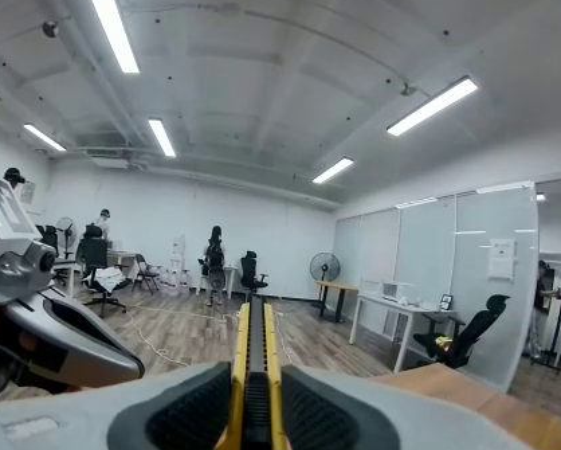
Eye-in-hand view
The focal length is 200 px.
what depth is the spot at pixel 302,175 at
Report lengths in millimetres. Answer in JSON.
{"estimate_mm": 5175}
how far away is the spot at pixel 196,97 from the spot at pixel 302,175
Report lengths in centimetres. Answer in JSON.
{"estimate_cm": 293.8}
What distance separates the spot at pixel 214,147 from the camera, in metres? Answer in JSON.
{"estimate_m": 5.150}
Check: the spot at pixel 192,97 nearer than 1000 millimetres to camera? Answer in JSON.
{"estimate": false}
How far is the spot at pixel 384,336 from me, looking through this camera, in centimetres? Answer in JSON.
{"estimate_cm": 325.6}
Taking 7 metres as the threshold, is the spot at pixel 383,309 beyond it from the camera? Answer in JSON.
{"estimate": false}
